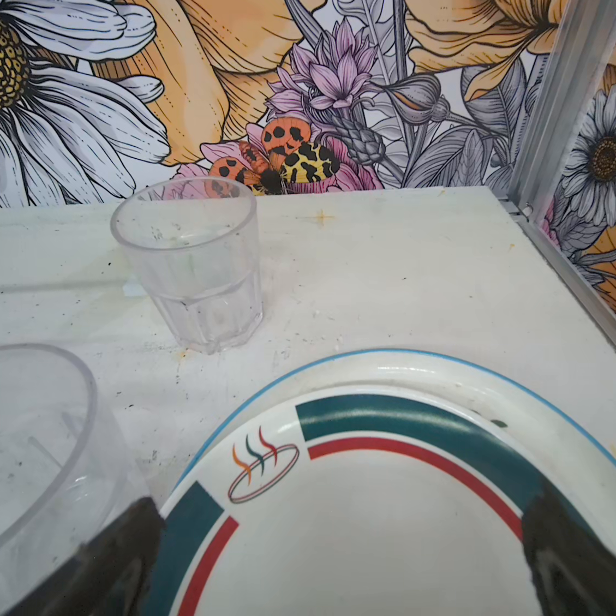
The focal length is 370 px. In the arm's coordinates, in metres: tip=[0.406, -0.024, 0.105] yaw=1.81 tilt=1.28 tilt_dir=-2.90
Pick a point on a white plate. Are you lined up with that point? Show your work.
White plate: pixel (305, 530)
Where the gripper would land if lowered straight down: (338, 586)
Offset right in the image ≈ -0.013 m
Offset up in the image ≈ 0.018 m
Image right, in the arm's axes = (cos(yaw), sin(yaw)) = (cos(1.81), sin(1.81)) = (-0.237, 0.972)
Image up, in the arm's axes = (-sin(yaw), cos(yaw)) = (-0.972, -0.237)
Move = offset right × image right + offset up × image up = -0.013 × (-0.237, 0.972) + 0.018 × (-0.972, -0.237) = (-0.014, -0.017) m
Target = tip + move = (0.406, -0.024) + (-0.014, -0.017) = (0.392, -0.041) m
Distance to move = √((-0.014)² + (-0.017)²) = 0.022 m
Lined up (within 0.02 m)? 0.022 ≥ 0.02, so no
